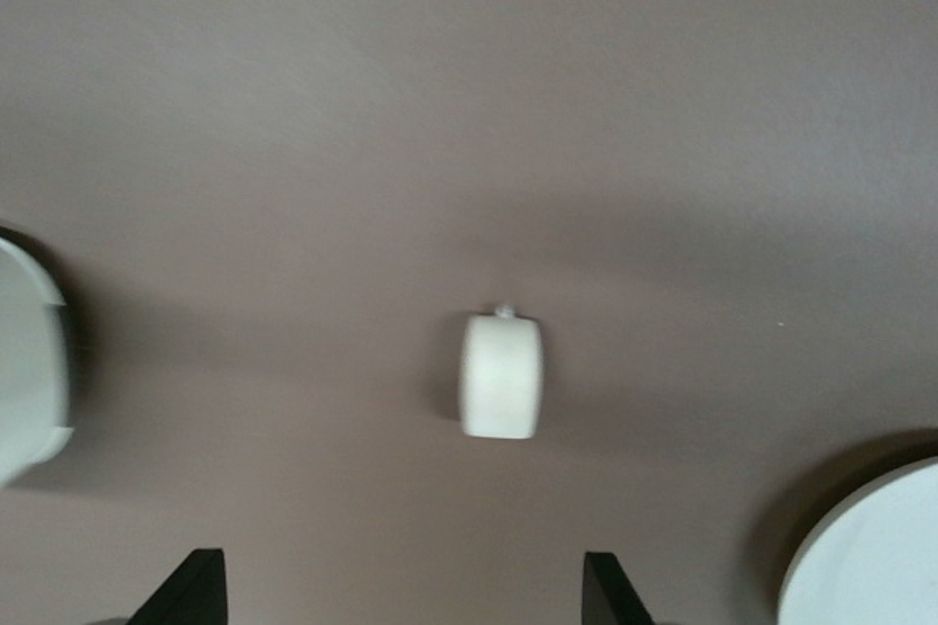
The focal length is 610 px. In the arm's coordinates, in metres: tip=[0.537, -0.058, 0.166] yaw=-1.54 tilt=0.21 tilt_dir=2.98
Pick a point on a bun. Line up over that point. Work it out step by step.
Bun: at (500, 376)
Where the gripper would land: (435, 379)
Gap right in the picture ≈ 0.032 m
Gap up in the picture ≈ 0.014 m
Picture right, in the arm's axes = (cos(yaw), sin(yaw)) = (cos(-1.54), sin(-1.54)) = (0.031, -1.000)
Picture up, in the arm's axes = (-sin(yaw), cos(yaw)) = (1.000, 0.031)
Move = gap right * picture right + gap up * picture up = 0.032 * (0.031, -1.000) + 0.014 * (1.000, 0.031) = (0.015, -0.032) m
Target = tip + move = (0.537, -0.058) + (0.015, -0.032) = (0.552, -0.090) m
Length of the move = sqrt(0.015^2 + (-0.032)^2) = 0.035 m
Lined up to begin with (within 0.02 m)? 0.035 >= 0.02, so no
